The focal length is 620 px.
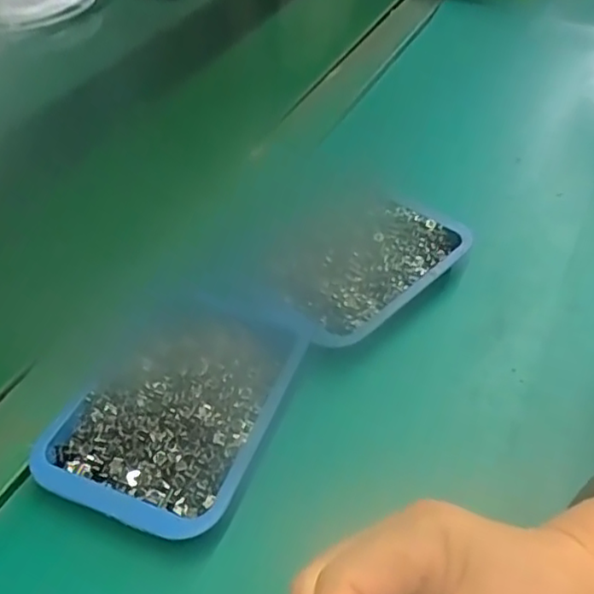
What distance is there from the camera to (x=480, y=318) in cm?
42.7

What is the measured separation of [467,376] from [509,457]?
5.7 cm

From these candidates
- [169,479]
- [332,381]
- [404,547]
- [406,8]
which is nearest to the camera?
[404,547]

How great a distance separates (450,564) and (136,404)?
0.670 feet

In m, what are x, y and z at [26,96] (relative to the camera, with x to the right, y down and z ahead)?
(-0.456, -0.339, 1.039)

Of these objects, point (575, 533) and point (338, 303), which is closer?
point (575, 533)

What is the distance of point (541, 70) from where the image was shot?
29.05 inches

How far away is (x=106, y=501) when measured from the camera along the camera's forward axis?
0.32m

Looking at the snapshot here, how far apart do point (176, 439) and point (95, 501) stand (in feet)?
0.17

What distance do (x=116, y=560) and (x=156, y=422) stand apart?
0.252 feet

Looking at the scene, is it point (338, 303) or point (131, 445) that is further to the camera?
point (338, 303)

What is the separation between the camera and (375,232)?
0.44 meters

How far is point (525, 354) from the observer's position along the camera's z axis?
1.308 ft

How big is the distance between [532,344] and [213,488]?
0.23 meters

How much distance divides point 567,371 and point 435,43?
505 mm

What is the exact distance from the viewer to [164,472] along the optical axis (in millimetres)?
327

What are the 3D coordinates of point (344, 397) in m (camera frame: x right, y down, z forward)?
(0.028, 0.060, 0.369)

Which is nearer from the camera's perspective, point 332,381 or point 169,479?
point 169,479

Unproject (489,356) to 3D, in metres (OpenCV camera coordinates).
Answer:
(0.126, 0.039, 0.402)

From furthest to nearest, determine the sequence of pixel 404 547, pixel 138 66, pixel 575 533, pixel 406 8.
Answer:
pixel 138 66 > pixel 406 8 > pixel 575 533 > pixel 404 547

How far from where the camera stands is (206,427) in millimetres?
344

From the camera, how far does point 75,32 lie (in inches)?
33.68

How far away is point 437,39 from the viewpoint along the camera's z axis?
74.1cm
